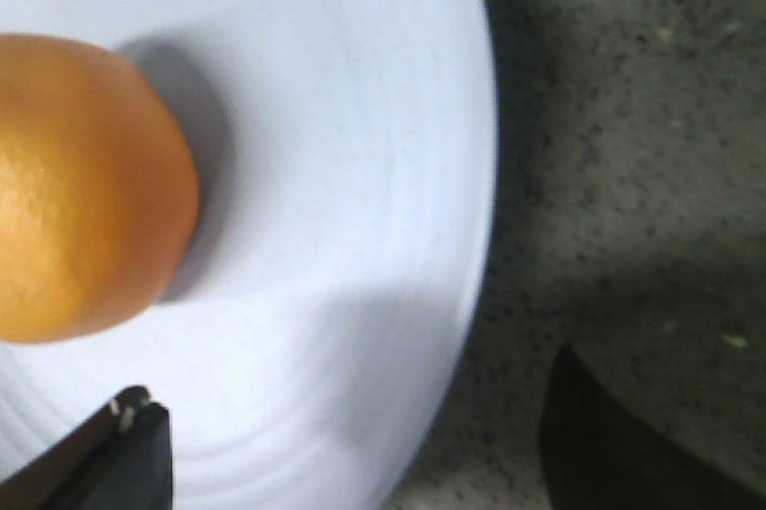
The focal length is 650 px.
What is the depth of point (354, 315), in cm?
15.9
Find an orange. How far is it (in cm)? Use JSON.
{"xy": [57, 178], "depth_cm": 13.5}
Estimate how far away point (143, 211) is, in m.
0.146
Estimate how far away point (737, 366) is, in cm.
12.8
